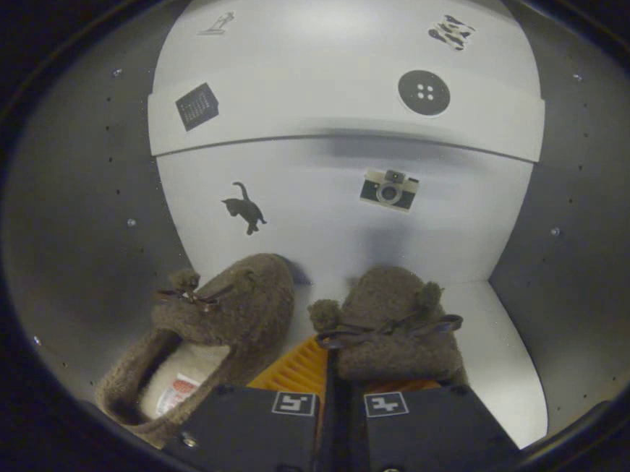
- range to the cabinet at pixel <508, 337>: 6.0 in.
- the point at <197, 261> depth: 10.0 in.
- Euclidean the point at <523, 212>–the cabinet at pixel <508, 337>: 5.7 in.
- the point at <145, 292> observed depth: 6.9 in.
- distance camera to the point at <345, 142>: 6.4 in.
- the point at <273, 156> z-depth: 6.9 in.
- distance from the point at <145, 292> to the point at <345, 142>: 9.0 in.
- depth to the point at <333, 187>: 7.4 in.
